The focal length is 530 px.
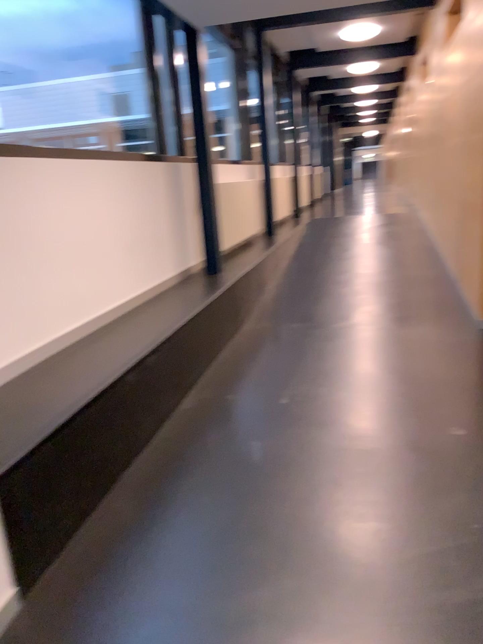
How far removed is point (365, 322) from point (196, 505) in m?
2.86

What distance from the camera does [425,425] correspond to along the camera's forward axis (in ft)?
9.50

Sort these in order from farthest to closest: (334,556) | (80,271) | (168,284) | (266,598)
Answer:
(168,284), (80,271), (334,556), (266,598)

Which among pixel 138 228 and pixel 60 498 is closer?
pixel 60 498

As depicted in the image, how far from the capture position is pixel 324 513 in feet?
7.21

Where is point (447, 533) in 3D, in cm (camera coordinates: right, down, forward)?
(79, 83, 203)

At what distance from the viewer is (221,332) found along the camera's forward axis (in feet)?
15.6

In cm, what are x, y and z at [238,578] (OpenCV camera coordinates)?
(0, 92, 187)

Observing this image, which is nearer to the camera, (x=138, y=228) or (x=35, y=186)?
(x=35, y=186)

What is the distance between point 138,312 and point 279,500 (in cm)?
196

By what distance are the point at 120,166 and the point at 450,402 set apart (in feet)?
9.12

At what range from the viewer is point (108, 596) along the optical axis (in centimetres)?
183

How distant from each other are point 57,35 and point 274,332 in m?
3.03

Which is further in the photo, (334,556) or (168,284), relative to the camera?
(168,284)

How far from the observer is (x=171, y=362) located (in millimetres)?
3539

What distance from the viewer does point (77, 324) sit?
340 centimetres

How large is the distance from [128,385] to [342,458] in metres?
1.17

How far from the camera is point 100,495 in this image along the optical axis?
249 cm

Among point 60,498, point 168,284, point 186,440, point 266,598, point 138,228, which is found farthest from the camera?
point 168,284

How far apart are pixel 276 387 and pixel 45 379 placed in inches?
62.0

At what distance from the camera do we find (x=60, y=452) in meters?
2.19

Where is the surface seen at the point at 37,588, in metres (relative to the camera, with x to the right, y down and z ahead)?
(-0.72, 0.97, 1.89)

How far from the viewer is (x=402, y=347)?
13.4ft
